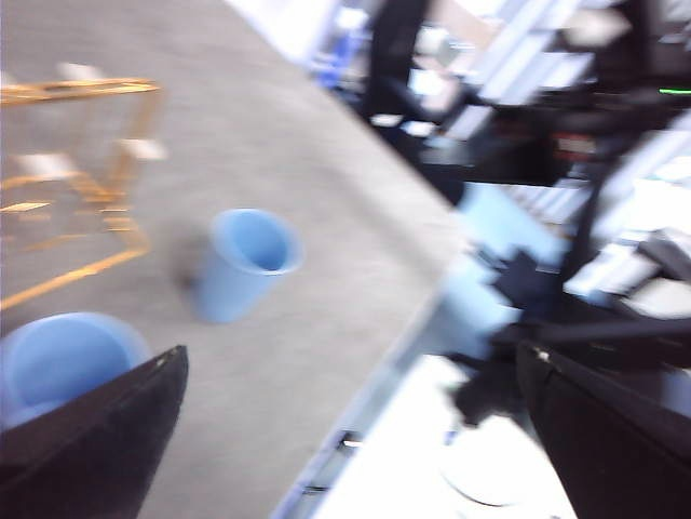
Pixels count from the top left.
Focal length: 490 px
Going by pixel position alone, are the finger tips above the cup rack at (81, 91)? No.
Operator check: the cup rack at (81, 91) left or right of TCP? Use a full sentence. The cup rack at (81, 91) is positioned to the gripper's left.
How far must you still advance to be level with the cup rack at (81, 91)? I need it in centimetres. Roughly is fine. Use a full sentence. Measured along the approach axis, the fingertips are short of the cup rack at (81, 91) by 29 cm.
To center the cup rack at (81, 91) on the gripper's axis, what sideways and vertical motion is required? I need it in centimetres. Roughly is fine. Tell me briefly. Shift 21 cm left and 6 cm up.
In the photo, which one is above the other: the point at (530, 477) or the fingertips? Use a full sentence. In the photo, the fingertips are above the point at (530, 477).
